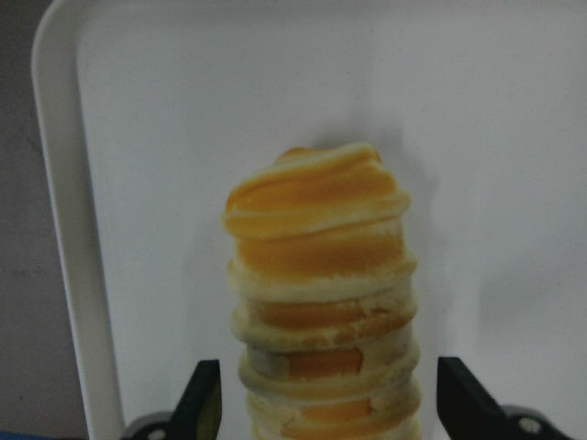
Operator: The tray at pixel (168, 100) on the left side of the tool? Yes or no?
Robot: Yes.
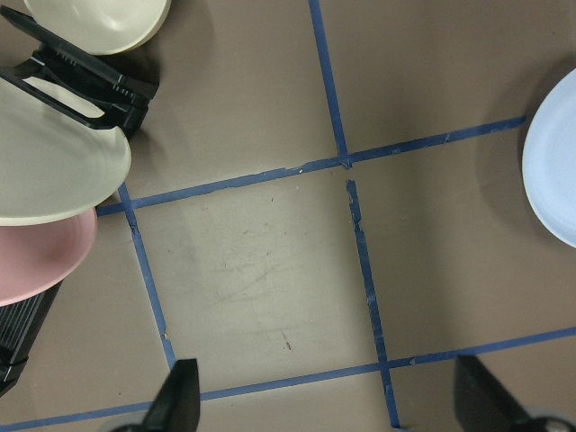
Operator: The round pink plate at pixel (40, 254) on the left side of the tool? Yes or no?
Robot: Yes.
